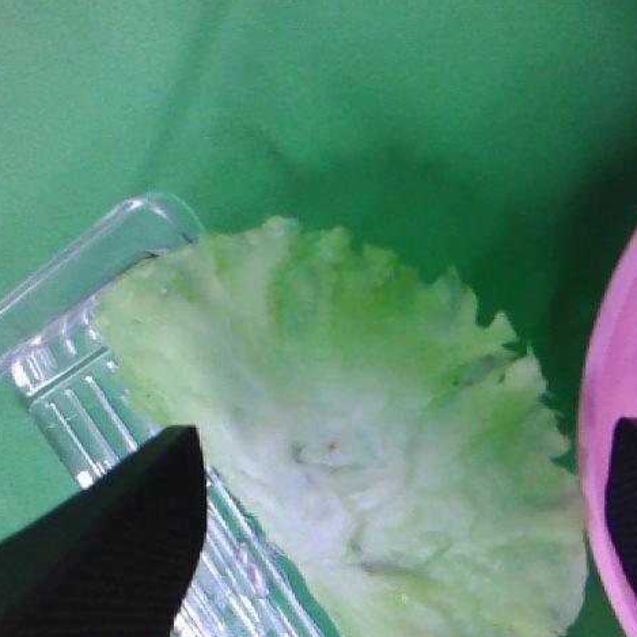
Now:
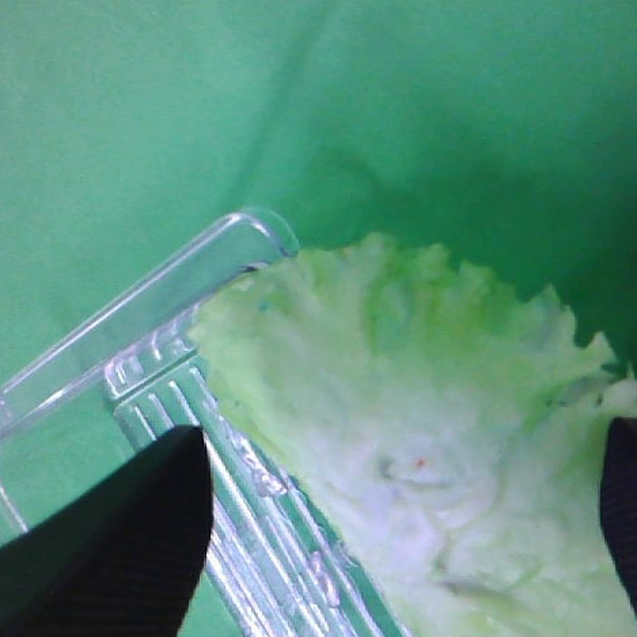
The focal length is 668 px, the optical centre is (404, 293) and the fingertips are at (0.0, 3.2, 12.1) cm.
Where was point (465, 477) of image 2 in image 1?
[376, 458]
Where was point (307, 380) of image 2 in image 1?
[216, 368]
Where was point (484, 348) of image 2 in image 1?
[390, 330]
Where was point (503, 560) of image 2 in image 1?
[415, 538]
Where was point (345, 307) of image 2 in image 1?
[250, 292]
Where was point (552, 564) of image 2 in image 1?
[462, 540]
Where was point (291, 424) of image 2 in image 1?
[203, 413]
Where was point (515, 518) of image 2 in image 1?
[425, 496]
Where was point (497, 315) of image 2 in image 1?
[403, 298]
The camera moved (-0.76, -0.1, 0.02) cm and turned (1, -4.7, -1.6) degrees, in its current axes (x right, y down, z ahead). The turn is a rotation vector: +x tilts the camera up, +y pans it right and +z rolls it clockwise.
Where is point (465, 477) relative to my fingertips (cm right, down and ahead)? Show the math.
Same point in image 1: (376, 458)
Lens distortion: small
Corrected for the turn = (376, 458) rotated by (-1, 4.7, 1.6) degrees = (426, 470)
Shift in x = 426 − 465 = -39 px
Pixels from centre = 426 − 404 = 22 px
Depth = (focal length × move right − pixels from centre × move ahead) / shift = (668 × (-0.76) − 22 × 0.02) / (-39) = (-507.68 − 0.44) / (-39) = -508.12 / (-39) = 13.0 cm
Right of the camera = (x − centre x) × depth / focal length = (465 − 404) × 13.0 / 668 = 1.2 cm
Down from the camera = (y − centre y) × depth / focal length = (477 − 293) × 13.0 / 668 = 3.6 cm
From the fingertips = (right, down, depth) − fingertips = (1.2, 3.6, 13.0) − (0.0, 3.2, 12.1) = (1.2, 0.4, 0.9) cm
Between the fingers? maybe
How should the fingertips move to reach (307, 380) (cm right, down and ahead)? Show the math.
Same point in image 1: (216, 368)
Lens distortion: small
Corrected for the turn = (216, 368) rotated by (-1, 4.7, 1.6) degrees = (271, 374)
Shift in x = 271 − 307 = -36 px
Pixels from centre = 271 − 404 = -133 px
Depth = (focal length × move right − pixels from centre × move ahead) / shift = (668 × (-0.76) − (-133) × 0.02) / (-36) = (-507.68 − (-2.66)) / (-36) = -505.02 / (-36) = 14.0 cm
Right of the camera = (x − centre x) × depth / focal length = (307 − 404) × 14.0 / 668 = -2.0 cm
Down from the camera = (y − centre y) × depth / focal length = (380 − 293) × 14.0 / 668 = 1.8 cm
From the fingertips = (right, down, depth) − fingertips = (-2.0, 1.8, 14.0) − (0.0, 3.2, 12.1) = (-2.0, -1.4, 1.9) cm
Between the fingers? no
